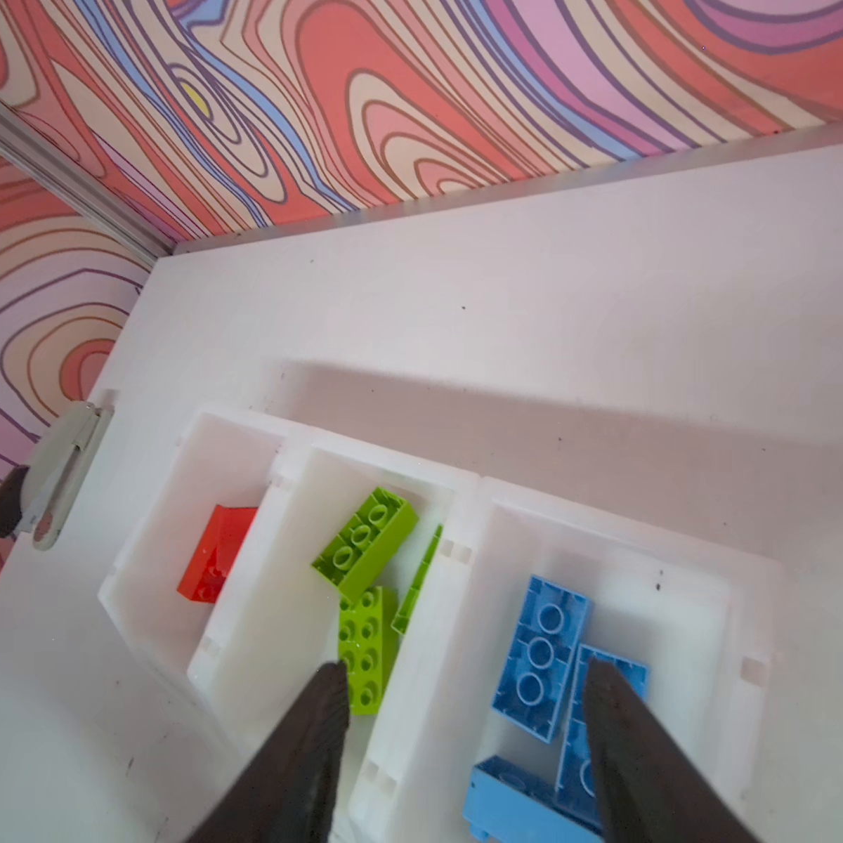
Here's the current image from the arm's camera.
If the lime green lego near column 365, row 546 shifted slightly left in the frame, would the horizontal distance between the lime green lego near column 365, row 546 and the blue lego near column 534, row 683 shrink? No
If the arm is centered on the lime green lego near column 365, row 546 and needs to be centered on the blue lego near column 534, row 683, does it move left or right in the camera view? Right
